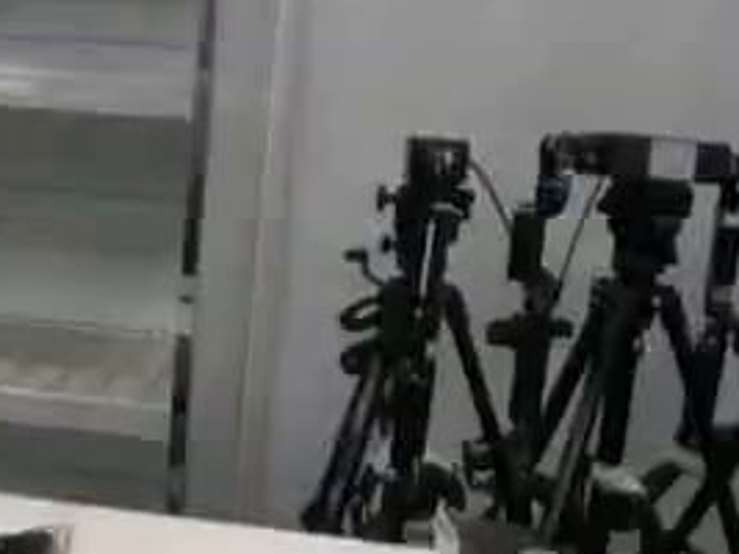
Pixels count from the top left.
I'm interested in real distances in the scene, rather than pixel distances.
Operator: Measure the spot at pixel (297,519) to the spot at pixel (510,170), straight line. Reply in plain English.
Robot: approx 0.68 m
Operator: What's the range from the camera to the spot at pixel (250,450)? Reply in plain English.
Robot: Approximately 1.47 m.
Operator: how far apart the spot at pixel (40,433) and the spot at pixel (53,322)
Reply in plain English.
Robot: Just about 0.18 m.
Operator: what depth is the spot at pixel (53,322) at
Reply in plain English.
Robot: Approximately 1.35 m.
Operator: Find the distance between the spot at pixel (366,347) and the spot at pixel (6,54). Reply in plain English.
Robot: Around 0.73 m, point to point.
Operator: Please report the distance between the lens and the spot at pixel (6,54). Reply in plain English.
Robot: I'd say 1.35 m.
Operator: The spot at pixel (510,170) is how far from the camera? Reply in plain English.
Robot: Its depth is about 1.55 m.
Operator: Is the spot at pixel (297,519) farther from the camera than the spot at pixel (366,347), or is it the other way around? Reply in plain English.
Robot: The spot at pixel (297,519) is deeper.
